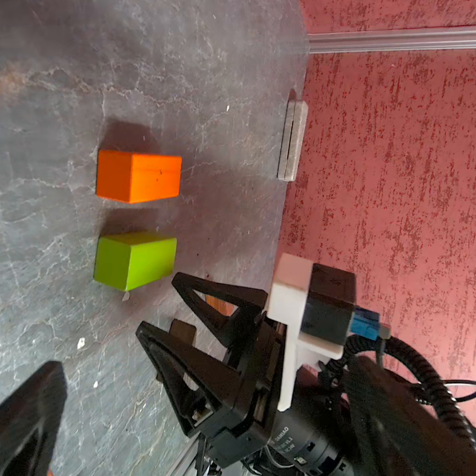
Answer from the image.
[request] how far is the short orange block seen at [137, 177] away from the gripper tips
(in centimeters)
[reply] about 13.0cm
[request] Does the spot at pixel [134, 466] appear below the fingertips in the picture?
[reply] yes
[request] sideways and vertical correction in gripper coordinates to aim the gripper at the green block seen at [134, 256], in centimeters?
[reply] left 4.9cm and down 4.0cm
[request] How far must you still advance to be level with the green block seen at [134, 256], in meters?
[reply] about 0.108m
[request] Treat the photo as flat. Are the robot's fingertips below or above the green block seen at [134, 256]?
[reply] below
